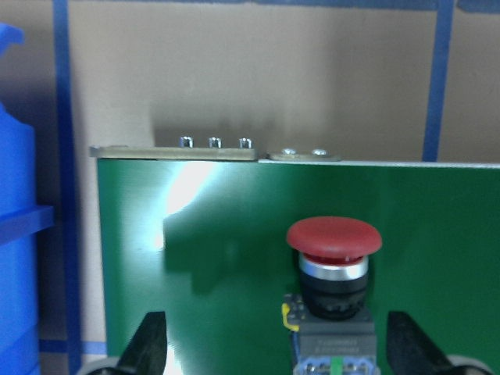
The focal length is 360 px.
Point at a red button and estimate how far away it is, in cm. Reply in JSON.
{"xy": [330, 237], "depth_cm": 16.6}
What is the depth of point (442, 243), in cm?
17.9
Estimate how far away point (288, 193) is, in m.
0.17
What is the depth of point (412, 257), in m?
0.18
